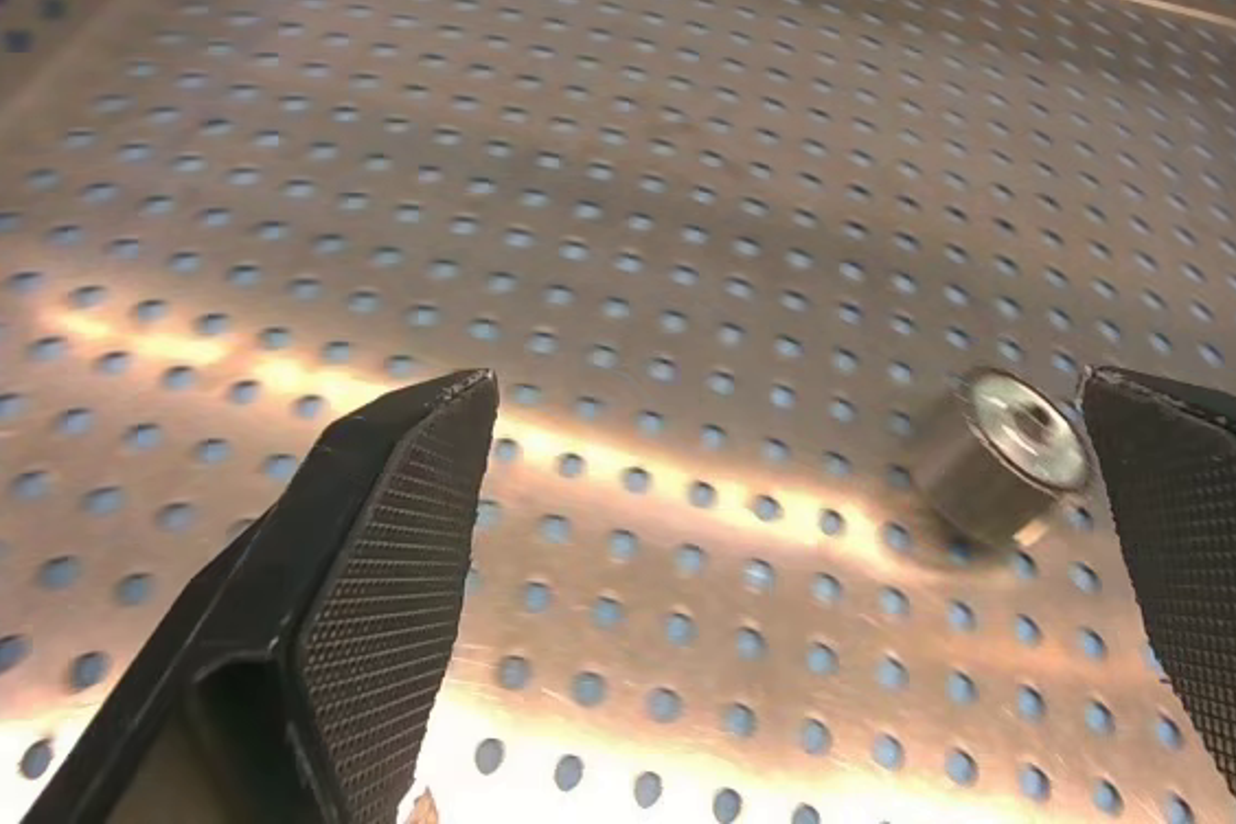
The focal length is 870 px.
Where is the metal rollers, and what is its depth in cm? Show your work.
Pixel: (993, 454)
Edge pixels: (928, 513), (1050, 404)
Size in pixels = sqrt((1050 - 928)^2 + (513 - 404)^2) = 164 px
True size: about 4.2 cm
Depth = focal length * true size / size in pixels = 870 * 4.2 / 164 = 22.3 cm
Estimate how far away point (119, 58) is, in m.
0.27
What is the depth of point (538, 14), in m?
0.31
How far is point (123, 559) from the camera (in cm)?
18.7
